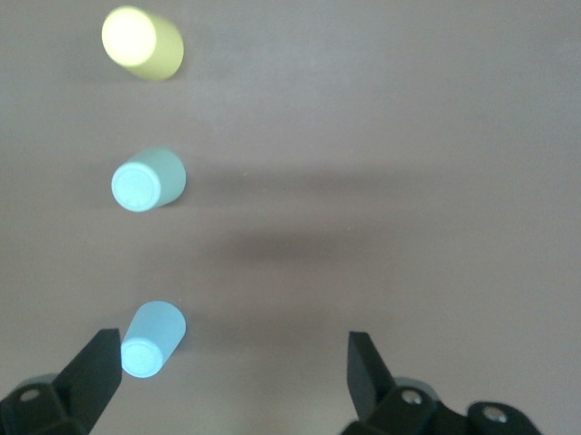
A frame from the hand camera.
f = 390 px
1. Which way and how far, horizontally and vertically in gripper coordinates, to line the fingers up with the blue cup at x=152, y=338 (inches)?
left 4.8 in, down 5.6 in
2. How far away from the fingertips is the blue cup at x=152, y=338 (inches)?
~13.6 in
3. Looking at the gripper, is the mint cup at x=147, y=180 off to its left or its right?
left
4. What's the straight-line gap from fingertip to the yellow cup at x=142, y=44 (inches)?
~13.2 in
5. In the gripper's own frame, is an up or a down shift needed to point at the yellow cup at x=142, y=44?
up
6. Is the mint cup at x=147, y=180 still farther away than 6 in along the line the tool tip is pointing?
yep
